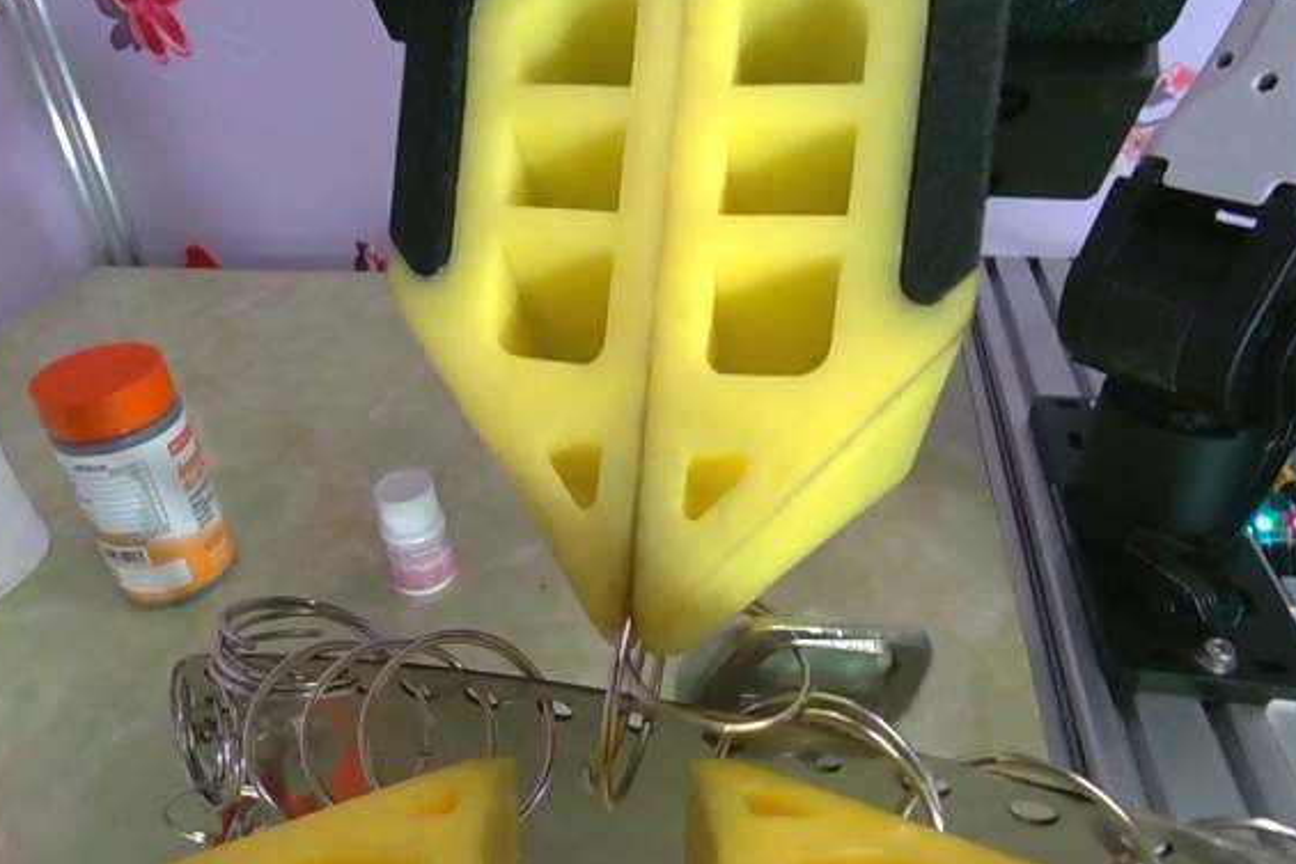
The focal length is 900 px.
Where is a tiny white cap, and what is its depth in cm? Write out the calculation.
Location: (409, 509)
Endpoints: (395, 472), (416, 537)
Span in the image = √((416 - 395)² + (537 - 472)²) = 68 px
Physical span ≈ 3.0 cm
Distance from the camera = focal length × physical span / span in the image = 900 × 3.0 / 68 = 39.7 cm
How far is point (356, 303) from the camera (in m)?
0.68
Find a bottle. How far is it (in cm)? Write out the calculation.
Location: (108, 402)
Endpoints: (85, 350), (191, 594)
Span in the image = √((191 - 85)² + (594 - 350)²) = 266 px
Physical span ≈ 11.4 cm
Distance from the camera = focal length × physical span / span in the image = 900 × 11.4 / 266 = 38.6 cm
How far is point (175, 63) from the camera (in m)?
0.73
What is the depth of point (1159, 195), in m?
0.32
